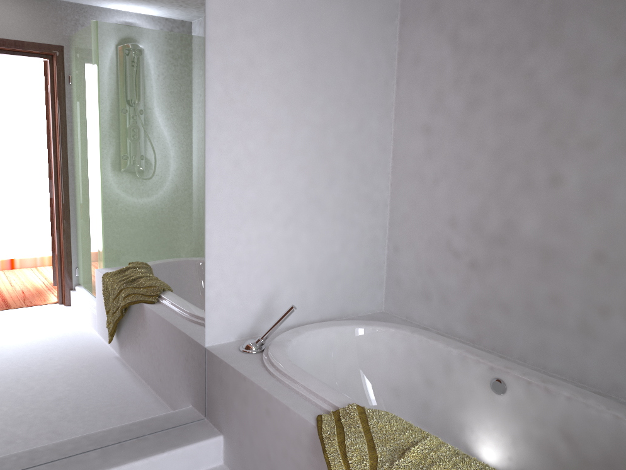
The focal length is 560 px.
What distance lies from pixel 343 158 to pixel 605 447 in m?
1.60

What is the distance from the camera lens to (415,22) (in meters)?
2.69

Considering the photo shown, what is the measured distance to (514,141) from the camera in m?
2.30

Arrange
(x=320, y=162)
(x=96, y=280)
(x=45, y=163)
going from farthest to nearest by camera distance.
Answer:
1. (x=320, y=162)
2. (x=96, y=280)
3. (x=45, y=163)

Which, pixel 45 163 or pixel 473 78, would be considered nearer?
pixel 45 163

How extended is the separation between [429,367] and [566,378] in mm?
566

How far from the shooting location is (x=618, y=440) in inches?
72.0

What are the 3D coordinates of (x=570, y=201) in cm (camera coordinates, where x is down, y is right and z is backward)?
(-13, 98, -212)

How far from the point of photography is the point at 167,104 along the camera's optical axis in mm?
2135

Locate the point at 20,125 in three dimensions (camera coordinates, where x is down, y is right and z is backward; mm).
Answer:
(-363, -973, -1854)

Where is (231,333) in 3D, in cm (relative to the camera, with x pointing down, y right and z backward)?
(44, -36, -248)

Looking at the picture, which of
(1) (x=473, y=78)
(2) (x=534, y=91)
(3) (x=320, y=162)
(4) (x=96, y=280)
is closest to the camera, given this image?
(4) (x=96, y=280)

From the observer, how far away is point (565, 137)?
6.97 ft

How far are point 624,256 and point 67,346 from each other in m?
2.03

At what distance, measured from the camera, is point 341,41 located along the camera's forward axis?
260 cm

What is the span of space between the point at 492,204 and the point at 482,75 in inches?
21.8

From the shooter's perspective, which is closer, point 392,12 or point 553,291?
point 553,291

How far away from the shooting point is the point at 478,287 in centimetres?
250

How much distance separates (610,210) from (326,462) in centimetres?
133

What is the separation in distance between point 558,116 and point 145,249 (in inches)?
65.7

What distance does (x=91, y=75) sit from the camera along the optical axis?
1962 millimetres

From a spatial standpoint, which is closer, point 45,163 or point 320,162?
point 45,163

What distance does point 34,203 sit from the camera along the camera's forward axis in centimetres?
191
